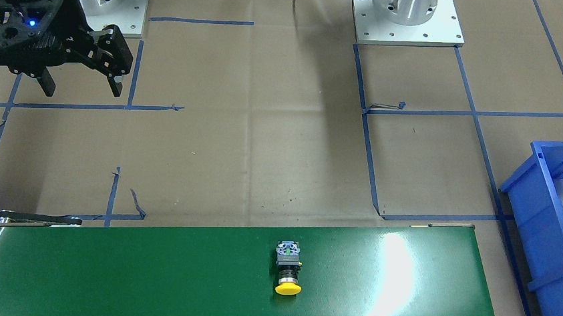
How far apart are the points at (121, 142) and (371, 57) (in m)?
0.572
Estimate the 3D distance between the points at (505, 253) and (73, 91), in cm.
90.9
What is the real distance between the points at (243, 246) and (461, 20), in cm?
78.0
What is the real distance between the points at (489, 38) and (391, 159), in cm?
43.4
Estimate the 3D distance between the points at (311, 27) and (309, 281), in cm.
61.1
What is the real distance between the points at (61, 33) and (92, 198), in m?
0.419
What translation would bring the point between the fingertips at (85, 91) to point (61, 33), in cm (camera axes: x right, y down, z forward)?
2.4, -5.0, -11.9
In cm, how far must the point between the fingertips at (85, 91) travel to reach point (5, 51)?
17.7
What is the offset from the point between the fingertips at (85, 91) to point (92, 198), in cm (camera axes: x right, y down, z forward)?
-8.1, 17.0, 22.0
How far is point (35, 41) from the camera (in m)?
0.464
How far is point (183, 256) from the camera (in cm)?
74.6
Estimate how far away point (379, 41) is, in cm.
108.2
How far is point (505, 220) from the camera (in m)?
0.873
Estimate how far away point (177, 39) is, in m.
1.055
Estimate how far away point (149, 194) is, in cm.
87.0
